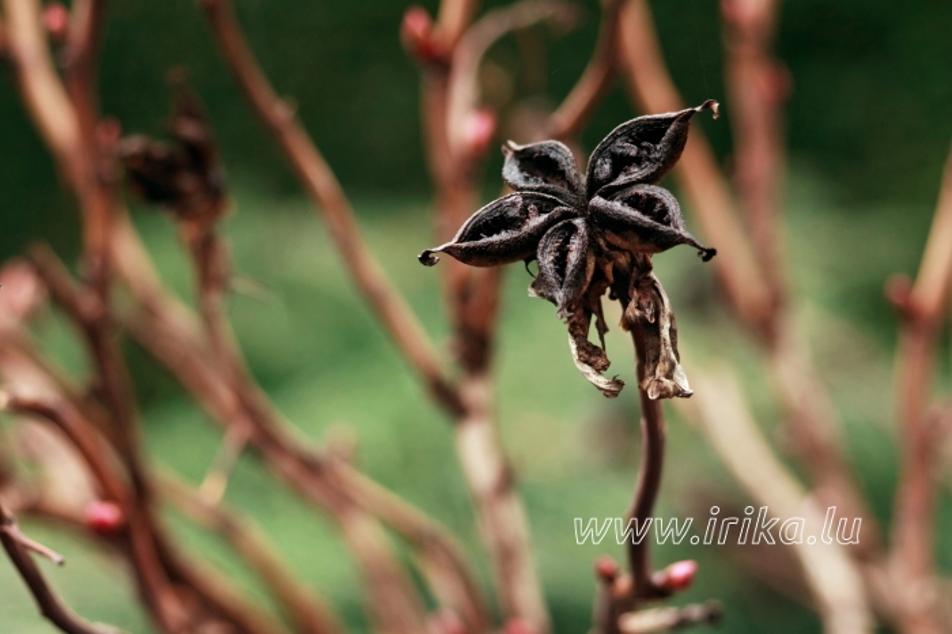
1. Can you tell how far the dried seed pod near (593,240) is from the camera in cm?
33.8 centimeters
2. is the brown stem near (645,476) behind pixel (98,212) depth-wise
No
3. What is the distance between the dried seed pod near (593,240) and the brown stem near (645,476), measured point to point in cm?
7.1 centimeters
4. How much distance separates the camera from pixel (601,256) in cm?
33.8 centimeters
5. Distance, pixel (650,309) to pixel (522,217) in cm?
4.0 centimeters
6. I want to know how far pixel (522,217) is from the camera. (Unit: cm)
34.8 centimeters
